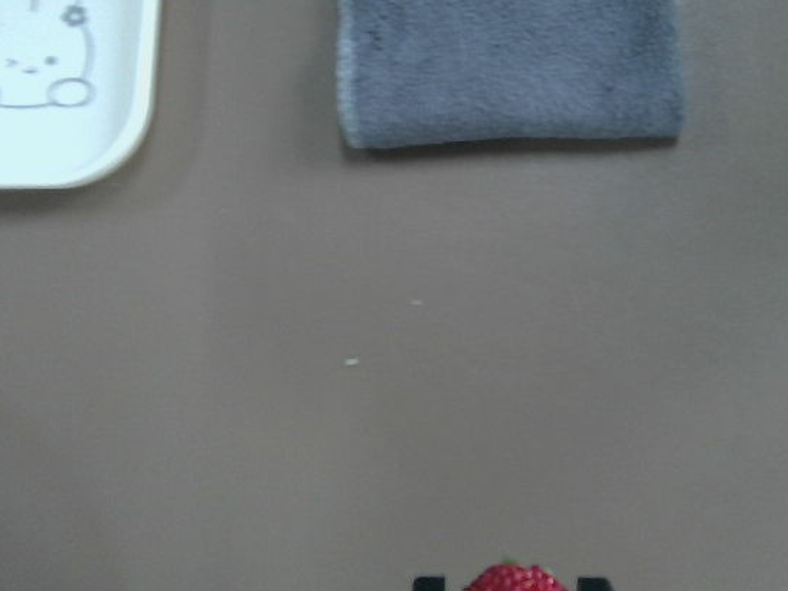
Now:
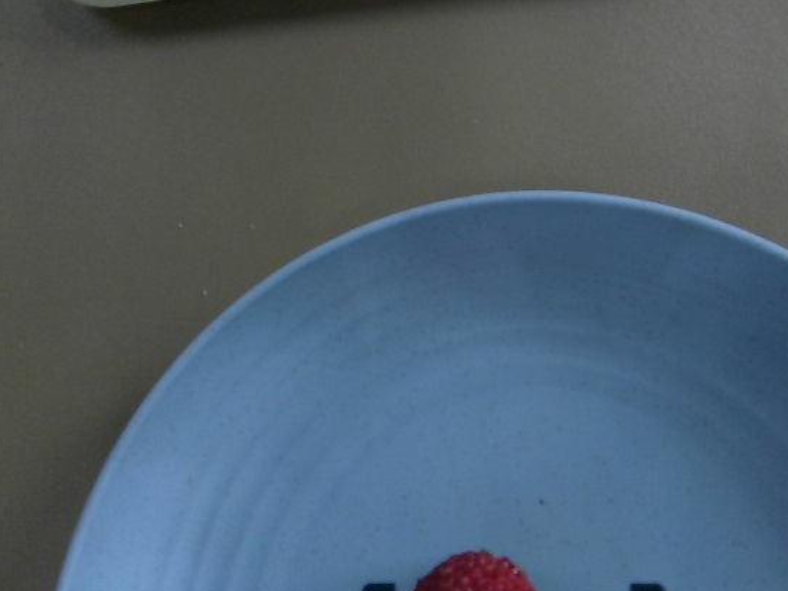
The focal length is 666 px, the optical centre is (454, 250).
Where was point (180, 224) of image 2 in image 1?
out of view
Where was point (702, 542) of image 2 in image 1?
out of view
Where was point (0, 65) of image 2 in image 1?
out of view
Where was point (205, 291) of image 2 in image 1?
out of view
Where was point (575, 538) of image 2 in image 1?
out of view
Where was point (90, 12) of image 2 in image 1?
out of view
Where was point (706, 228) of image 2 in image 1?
out of view
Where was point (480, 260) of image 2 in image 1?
out of view
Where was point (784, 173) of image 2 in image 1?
out of view
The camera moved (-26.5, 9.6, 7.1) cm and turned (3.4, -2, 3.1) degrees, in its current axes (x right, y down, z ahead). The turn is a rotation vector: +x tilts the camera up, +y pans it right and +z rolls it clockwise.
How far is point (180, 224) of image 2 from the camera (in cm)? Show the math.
Match in image 1: out of view, so can't triangulate
Depth by eye ~ 20.6 cm
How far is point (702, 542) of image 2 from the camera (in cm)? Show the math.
Match in image 1: out of view, so can't triangulate
Depth by eye ~ 16.1 cm
